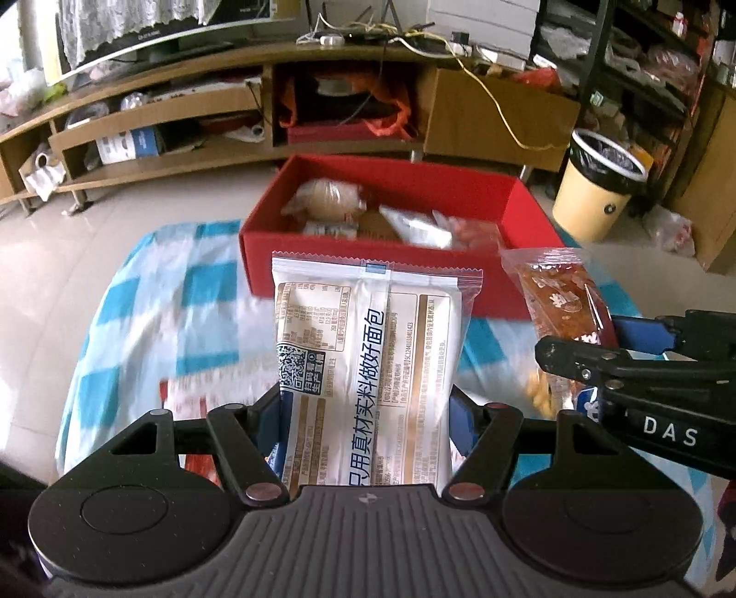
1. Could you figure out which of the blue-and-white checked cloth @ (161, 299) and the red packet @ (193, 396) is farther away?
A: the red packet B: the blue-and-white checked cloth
B
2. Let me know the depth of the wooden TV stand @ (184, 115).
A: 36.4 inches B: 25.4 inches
B
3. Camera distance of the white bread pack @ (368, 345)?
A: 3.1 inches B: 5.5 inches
B
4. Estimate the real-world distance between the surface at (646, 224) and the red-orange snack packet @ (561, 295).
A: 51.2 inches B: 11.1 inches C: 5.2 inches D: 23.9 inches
A
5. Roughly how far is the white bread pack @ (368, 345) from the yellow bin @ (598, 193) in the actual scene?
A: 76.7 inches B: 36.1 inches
B
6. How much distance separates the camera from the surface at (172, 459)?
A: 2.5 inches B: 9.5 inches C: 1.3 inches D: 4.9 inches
A
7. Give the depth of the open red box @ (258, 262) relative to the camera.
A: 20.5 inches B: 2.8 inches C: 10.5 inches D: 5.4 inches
C
